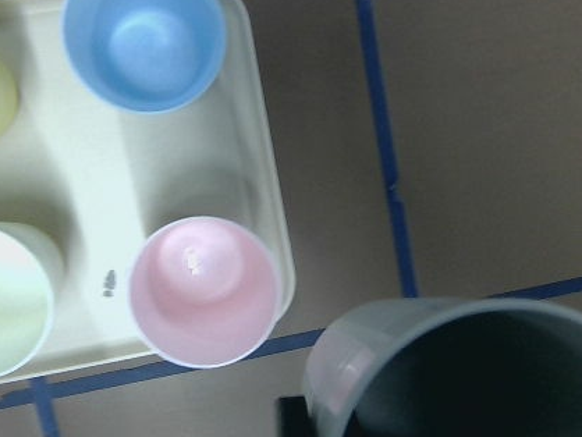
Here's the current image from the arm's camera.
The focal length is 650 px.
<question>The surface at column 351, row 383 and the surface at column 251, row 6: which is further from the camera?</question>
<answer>It's the surface at column 251, row 6.</answer>
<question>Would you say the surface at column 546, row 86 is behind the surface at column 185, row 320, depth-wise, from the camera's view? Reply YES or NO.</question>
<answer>YES</answer>
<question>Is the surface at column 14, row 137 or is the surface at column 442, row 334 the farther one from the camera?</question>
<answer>The surface at column 14, row 137, it's more distant.</answer>
